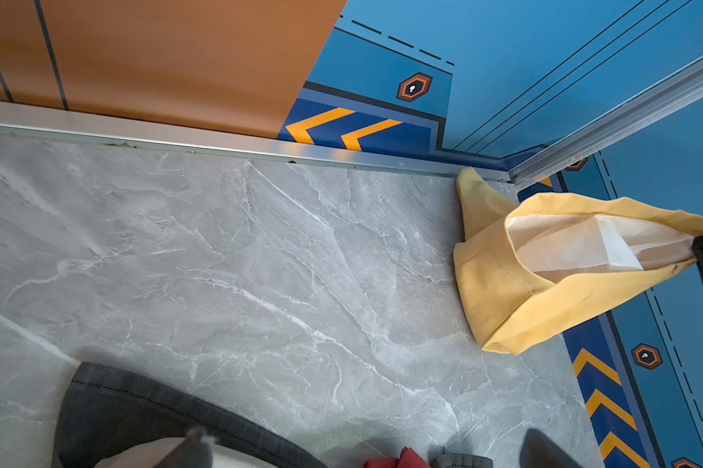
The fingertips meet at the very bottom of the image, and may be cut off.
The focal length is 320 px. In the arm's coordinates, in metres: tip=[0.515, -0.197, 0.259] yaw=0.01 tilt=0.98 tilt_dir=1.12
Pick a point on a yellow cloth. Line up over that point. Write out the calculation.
Yellow cloth: at (519, 309)
Going straight down, the gripper lands at: (216, 419)
Gap right in the picture ≈ 0.340 m
Gap up in the picture ≈ 0.118 m
Picture right, in the arm's axes = (cos(yaw), sin(yaw)) = (cos(0.01), sin(0.01)) = (1.000, 0.010)
Picture up, in the arm's axes = (-sin(yaw), cos(yaw)) = (-0.010, 1.000)
Move = gap right * picture right + gap up * picture up = 0.340 * (1.000, 0.010) + 0.118 * (-0.010, 1.000) = (0.339, 0.121) m
Goal = tip + move = (0.515, -0.197) + (0.339, 0.121) = (0.854, -0.076) m
Distance to move = sqrt(0.339^2 + 0.121^2) = 0.360 m
Lined up before moving (within 0.02 m)? 0.360 >= 0.02, so no
